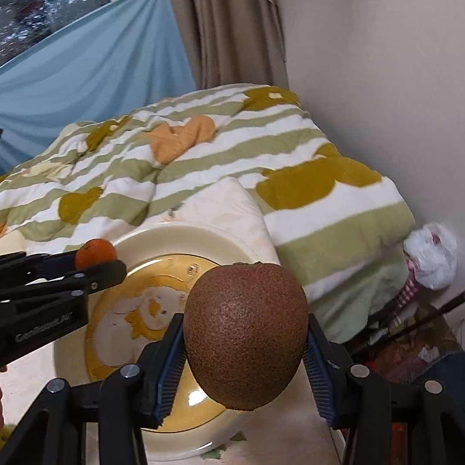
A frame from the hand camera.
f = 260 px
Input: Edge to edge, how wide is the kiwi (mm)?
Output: Close to 48 mm.
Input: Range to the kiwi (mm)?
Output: Depth: 91 mm.
